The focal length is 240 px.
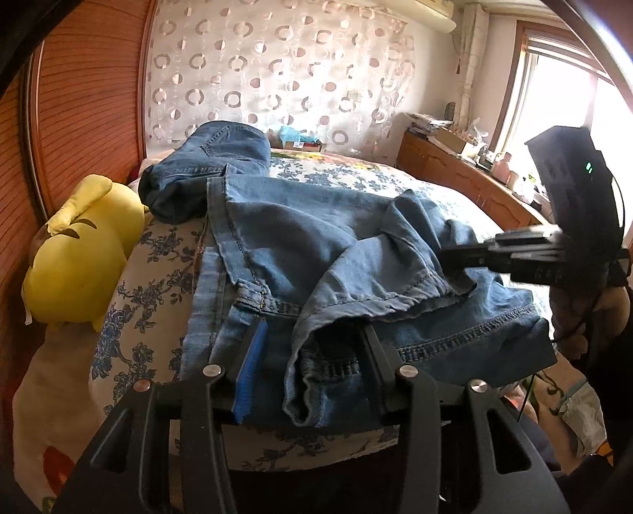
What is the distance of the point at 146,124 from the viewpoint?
1.410 m

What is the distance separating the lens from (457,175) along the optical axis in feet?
4.858

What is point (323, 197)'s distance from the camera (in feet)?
0.780

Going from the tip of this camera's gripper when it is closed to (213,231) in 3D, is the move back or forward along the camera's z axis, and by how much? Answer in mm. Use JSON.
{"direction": "forward", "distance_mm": 41}

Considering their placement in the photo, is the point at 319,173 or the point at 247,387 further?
the point at 319,173

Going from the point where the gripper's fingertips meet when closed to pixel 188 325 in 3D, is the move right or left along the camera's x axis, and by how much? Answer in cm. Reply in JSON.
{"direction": "left", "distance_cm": 6.4}

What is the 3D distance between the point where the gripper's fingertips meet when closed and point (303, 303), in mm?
19

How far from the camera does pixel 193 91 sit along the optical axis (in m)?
1.365

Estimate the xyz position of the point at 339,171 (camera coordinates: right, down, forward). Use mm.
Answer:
(54, -184, 445)

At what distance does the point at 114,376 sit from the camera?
0.113m

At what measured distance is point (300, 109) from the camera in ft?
5.526

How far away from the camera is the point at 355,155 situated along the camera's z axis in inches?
79.34

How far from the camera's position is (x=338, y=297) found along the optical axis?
11.8 centimetres

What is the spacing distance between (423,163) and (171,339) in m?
2.162

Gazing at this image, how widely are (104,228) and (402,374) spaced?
50.9cm

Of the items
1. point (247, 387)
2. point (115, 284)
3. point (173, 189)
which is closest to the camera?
point (247, 387)

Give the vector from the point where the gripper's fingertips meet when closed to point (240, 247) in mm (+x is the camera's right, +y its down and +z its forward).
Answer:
(-49, -49, 34)

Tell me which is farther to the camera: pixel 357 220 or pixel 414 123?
pixel 414 123

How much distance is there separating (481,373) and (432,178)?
1.993 meters

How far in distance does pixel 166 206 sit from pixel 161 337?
153 mm

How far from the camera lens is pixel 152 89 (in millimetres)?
1232

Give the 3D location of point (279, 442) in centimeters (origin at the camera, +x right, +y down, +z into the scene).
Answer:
(-1.8, 9.9, 11.2)

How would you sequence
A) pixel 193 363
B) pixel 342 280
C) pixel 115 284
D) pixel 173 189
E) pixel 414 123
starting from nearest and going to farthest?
pixel 193 363 → pixel 342 280 → pixel 173 189 → pixel 115 284 → pixel 414 123

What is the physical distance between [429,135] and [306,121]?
106.0cm

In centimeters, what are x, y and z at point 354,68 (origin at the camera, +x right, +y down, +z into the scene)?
(34.5, -160.8, 148.5)

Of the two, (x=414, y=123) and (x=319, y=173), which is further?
(x=414, y=123)

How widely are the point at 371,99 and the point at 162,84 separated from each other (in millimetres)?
1728
